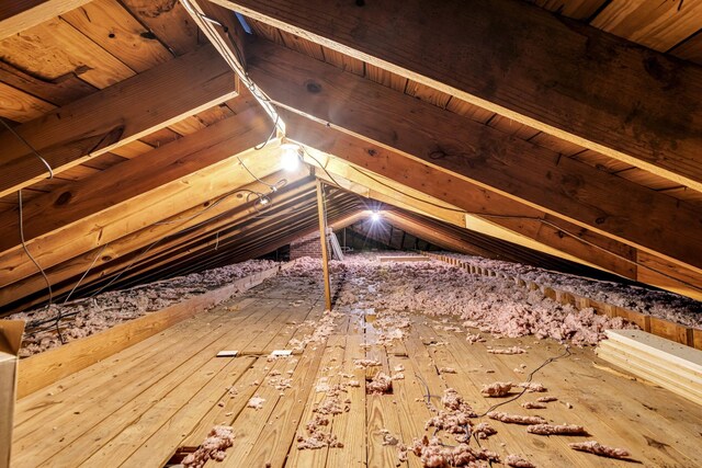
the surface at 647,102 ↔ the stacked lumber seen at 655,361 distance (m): 1.45
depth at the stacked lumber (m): 1.94
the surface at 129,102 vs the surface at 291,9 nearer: surface at 291,9
